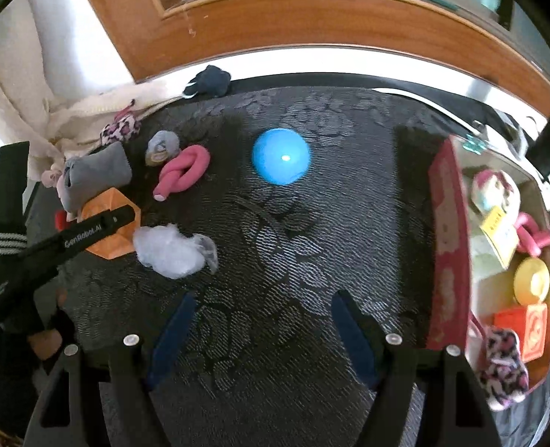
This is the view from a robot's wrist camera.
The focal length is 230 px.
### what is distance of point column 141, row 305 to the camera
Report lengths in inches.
Around 7.4 inches.

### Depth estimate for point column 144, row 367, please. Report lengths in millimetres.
The depth is 57 millimetres.

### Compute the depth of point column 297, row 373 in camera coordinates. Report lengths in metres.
That's 0.152 metres.

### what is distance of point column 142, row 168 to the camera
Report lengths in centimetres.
I'd say 26.3 centimetres.

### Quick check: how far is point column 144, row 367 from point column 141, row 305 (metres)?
They're about 0.163 metres apart.

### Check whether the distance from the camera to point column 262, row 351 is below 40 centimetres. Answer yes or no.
Yes

